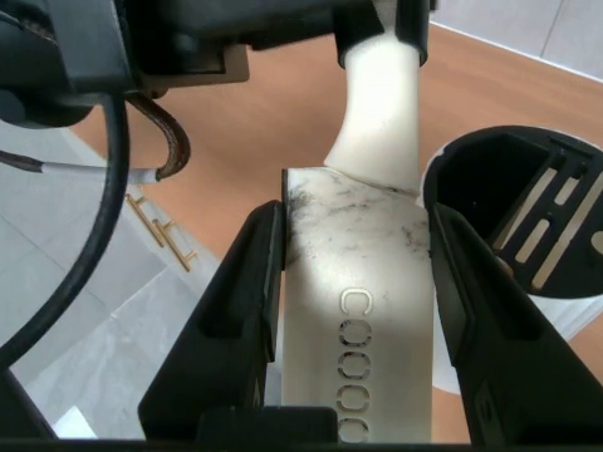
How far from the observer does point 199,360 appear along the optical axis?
0.252ft

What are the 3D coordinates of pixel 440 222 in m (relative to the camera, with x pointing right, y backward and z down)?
(0.039, -0.112, -0.001)

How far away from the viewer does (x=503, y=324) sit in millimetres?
85

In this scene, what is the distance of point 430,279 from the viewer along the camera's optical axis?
0.115 metres

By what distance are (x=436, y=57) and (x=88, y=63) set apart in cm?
69.4

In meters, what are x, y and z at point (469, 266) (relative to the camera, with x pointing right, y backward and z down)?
(0.041, -0.097, 0.010)

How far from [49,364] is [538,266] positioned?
142.7 centimetres

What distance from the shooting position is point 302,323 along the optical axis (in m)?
0.113

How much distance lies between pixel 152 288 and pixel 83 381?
0.332 m

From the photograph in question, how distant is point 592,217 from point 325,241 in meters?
0.208

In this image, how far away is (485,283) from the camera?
0.094m

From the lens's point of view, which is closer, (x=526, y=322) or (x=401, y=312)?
(x=526, y=322)

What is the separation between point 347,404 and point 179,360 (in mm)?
54

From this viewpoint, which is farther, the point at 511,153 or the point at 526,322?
the point at 511,153

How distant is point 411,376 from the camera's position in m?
0.112

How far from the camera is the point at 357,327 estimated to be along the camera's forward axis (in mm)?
112

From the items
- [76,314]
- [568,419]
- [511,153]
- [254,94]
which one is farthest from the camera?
[76,314]

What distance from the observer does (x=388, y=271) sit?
0.114 meters

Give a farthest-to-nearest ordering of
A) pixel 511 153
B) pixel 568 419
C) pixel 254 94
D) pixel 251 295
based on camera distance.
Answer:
pixel 254 94, pixel 511 153, pixel 251 295, pixel 568 419

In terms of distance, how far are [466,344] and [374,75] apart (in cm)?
7.9

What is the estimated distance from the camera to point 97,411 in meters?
1.207

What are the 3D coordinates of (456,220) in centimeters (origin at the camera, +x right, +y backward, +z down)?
(4.3, -11.2, -0.2)

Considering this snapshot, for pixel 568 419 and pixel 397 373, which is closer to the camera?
pixel 568 419
